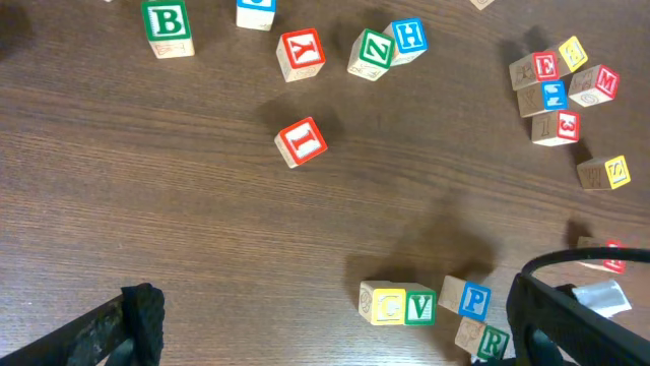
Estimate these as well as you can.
Ignoring left-right and up-down, how far ahead of the fingers along the approach axis is the yellow block @ column 572, row 51?
Answer:
30.9 cm.
For the yellow block @ column 572, row 51, what's the left/right correction for the gripper?
Answer:
26.7 cm right.
